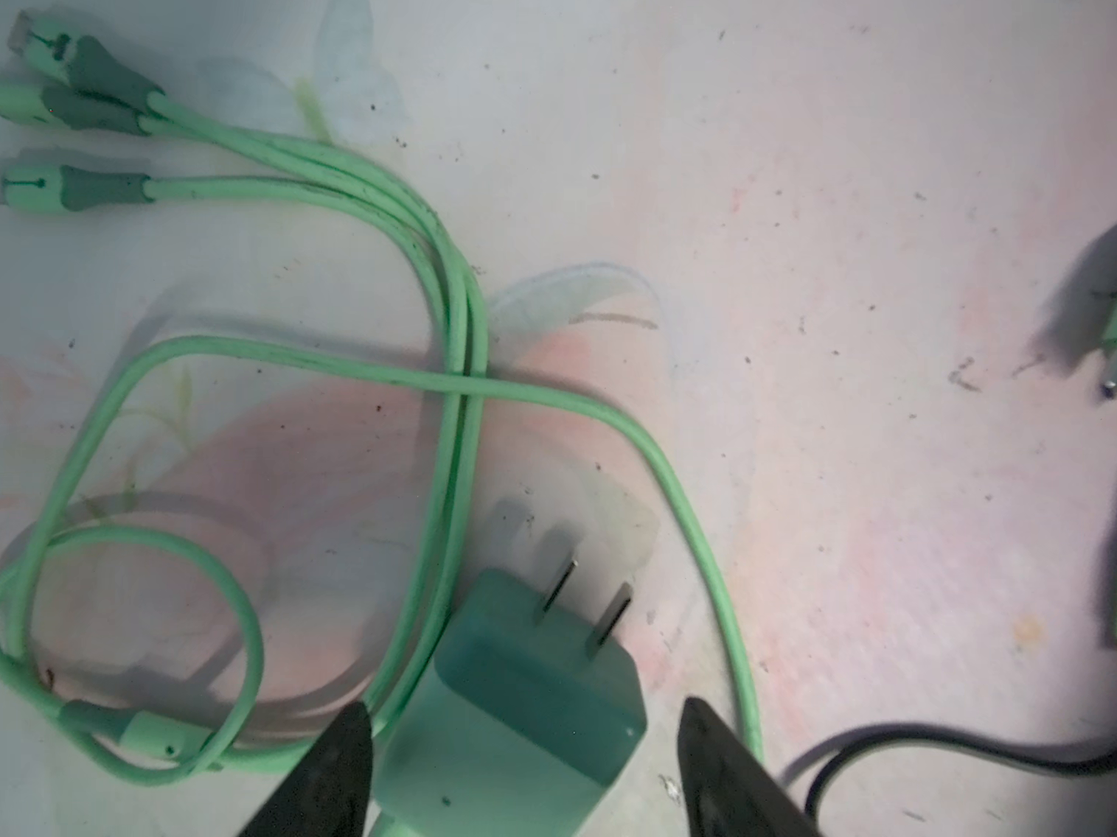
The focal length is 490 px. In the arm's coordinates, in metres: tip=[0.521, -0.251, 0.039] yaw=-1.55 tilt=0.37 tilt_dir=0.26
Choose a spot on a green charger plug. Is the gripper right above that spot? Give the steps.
Green charger plug: at (522, 695)
Going straight down, the gripper lands at: (517, 711)
Offset right in the picture: about 0.001 m
Offset up in the picture: about 0.003 m
Picture right, in the arm's axes = (cos(yaw), sin(yaw)) = (cos(-1.55), sin(-1.55)) = (0.021, -1.000)
Picture up, in the arm's axes = (-sin(yaw), cos(yaw)) = (1.000, 0.021)
Move = offset right * picture right + offset up * picture up = 0.001 * (0.021, -1.000) + 0.003 * (1.000, 0.021) = (0.003, -0.001) m
Goal = tip + move = (0.521, -0.251) + (0.003, -0.001) = (0.524, -0.252) m
Distance to move = sqrt(0.003^2 + (-0.001)^2) = 0.003 m
Lined up (within 0.02 m)? 0.003 < 0.02, so yes
